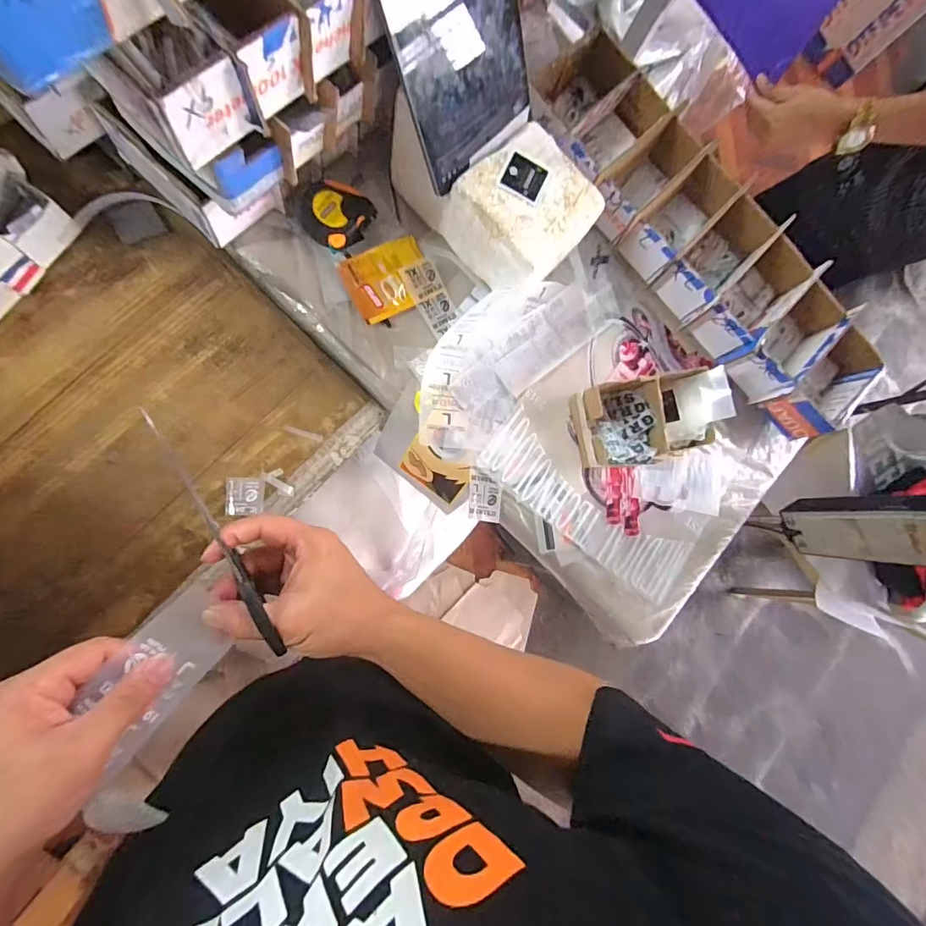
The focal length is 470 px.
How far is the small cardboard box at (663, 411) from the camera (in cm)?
63.4
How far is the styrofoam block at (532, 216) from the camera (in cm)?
59.2
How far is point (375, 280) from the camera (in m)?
0.593
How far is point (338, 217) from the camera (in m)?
0.556
